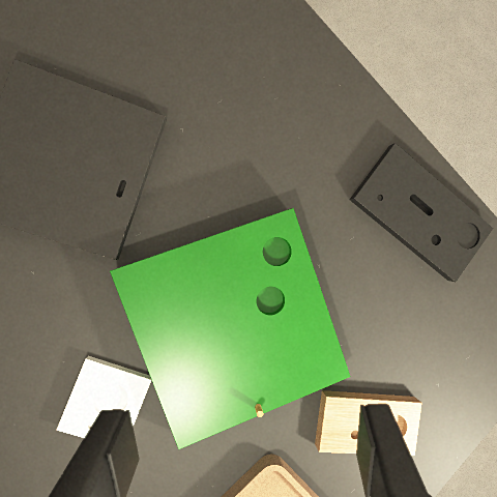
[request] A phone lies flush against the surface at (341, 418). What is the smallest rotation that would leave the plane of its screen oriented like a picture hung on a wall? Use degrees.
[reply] 90°
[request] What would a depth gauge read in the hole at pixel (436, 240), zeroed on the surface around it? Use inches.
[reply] 0.3 inches
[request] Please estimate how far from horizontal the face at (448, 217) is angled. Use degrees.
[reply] 0°
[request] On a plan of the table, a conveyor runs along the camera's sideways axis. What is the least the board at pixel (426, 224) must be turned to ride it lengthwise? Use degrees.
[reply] 37°
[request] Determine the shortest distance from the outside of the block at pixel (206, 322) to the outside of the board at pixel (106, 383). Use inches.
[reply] 0.2 inches
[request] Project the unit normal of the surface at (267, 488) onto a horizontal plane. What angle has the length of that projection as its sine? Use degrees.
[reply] 0°
